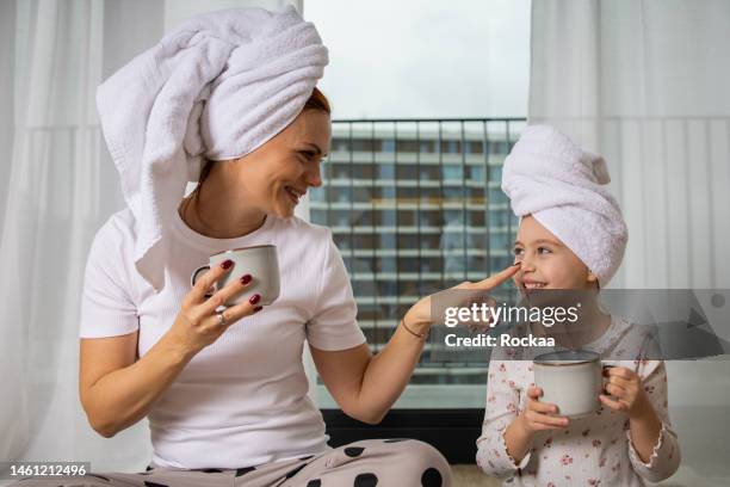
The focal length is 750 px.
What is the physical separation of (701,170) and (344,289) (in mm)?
1213

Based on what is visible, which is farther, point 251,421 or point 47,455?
point 47,455

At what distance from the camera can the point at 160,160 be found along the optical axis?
105 cm

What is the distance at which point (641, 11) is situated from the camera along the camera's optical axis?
6.70ft

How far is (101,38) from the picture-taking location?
81.6 inches

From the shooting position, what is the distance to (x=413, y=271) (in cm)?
294

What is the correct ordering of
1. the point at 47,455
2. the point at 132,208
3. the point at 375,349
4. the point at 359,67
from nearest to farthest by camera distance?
the point at 132,208 → the point at 47,455 → the point at 359,67 → the point at 375,349

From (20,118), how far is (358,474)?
1553mm

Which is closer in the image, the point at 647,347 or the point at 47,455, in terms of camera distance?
the point at 647,347

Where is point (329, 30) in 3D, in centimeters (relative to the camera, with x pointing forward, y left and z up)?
(236, 11, 67)

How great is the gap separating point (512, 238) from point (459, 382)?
640 millimetres

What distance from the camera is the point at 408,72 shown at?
2453 millimetres

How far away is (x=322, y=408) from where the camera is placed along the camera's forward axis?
88.0 inches

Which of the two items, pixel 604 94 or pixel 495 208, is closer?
pixel 604 94

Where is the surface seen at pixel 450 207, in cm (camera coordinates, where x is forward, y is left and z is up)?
(276, -31, 13)

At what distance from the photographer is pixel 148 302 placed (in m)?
1.17

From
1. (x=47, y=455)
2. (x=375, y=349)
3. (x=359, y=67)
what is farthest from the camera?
(x=375, y=349)

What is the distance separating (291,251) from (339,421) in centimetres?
104

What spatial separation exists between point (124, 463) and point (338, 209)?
1208 mm

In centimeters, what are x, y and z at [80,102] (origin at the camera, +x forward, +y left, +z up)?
(206, 78, 39)

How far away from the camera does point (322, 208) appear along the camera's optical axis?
112 inches

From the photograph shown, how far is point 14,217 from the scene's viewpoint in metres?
2.04

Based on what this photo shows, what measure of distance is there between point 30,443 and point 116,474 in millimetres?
1108
